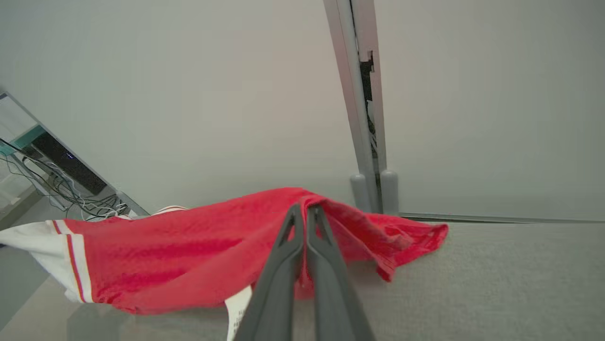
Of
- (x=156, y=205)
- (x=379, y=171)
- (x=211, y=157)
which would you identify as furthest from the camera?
(x=156, y=205)

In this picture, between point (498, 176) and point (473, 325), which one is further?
point (498, 176)

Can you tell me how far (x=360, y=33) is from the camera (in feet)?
1.17

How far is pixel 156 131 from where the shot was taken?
602 millimetres

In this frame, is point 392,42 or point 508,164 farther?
point 508,164

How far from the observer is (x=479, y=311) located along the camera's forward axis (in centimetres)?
23.4

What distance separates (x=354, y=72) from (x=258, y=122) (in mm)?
222

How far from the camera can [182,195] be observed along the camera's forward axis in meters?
0.78

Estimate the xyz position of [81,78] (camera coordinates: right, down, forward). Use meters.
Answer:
(-0.537, -0.222, 0.547)

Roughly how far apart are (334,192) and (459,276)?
0.34 m

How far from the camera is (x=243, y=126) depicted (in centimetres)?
52.0

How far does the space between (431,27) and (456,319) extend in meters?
0.37

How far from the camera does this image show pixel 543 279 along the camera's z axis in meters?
0.24

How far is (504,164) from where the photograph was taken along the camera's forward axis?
0.42 meters

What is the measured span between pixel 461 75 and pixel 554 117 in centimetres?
16.6

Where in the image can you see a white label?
(238, 308)

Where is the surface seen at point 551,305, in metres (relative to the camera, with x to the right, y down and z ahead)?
(0.257, 0.139, 0.222)

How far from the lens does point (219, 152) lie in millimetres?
593
